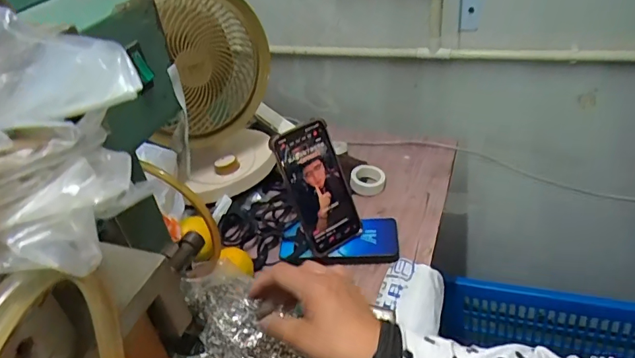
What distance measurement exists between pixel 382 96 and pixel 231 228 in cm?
53.5

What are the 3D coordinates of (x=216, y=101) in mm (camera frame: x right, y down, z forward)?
(-145, -112, 665)

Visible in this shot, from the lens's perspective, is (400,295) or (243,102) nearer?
(400,295)

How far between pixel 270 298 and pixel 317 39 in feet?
2.60

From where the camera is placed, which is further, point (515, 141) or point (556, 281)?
point (556, 281)

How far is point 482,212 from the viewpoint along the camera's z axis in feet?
3.57

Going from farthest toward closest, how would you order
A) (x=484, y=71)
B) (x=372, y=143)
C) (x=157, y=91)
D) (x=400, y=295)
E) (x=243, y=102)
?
(x=484, y=71), (x=372, y=143), (x=243, y=102), (x=400, y=295), (x=157, y=91)

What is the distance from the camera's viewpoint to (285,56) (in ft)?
3.38

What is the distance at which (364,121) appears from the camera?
1157 mm

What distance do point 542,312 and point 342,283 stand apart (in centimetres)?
73.5

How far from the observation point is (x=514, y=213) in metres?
1.08

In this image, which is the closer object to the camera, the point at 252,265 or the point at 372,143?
the point at 252,265

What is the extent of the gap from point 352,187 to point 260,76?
0.22 metres

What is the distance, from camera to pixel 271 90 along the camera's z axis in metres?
1.08

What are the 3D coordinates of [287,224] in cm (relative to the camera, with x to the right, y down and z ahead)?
(-4.4, 6.7, 67.3)

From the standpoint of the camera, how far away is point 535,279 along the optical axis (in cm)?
123.9

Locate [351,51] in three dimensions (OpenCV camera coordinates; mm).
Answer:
(75, -280, 1018)

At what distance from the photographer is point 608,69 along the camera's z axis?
85.2cm

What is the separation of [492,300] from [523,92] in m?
0.44

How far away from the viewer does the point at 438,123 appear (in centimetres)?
106.2

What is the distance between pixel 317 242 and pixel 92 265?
0.49 meters

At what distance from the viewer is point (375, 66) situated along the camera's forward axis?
3.294 ft

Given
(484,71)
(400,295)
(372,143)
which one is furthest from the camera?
(484,71)
